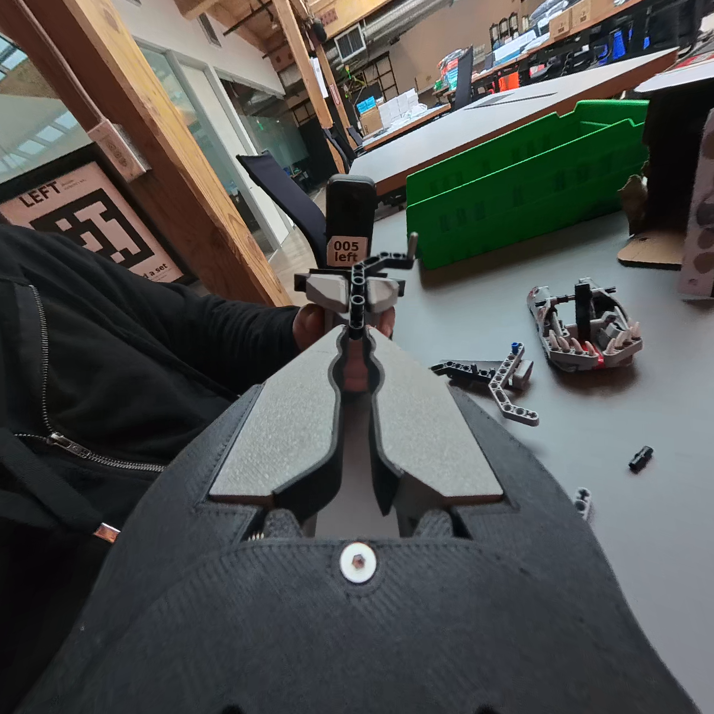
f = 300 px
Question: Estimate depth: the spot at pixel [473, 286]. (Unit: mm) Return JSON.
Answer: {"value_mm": 387}

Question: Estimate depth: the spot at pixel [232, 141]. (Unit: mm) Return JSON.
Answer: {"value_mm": 4207}

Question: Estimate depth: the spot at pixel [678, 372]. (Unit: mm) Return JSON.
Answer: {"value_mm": 206}

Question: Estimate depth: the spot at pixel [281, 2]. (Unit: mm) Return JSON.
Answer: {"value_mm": 3661}

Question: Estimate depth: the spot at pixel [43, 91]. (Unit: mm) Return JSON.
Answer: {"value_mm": 2435}

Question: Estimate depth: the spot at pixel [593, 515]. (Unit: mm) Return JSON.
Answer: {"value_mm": 166}

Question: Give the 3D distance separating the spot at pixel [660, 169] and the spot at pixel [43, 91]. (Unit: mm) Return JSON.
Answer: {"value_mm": 4072}

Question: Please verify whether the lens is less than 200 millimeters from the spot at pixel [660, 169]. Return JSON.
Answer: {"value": false}

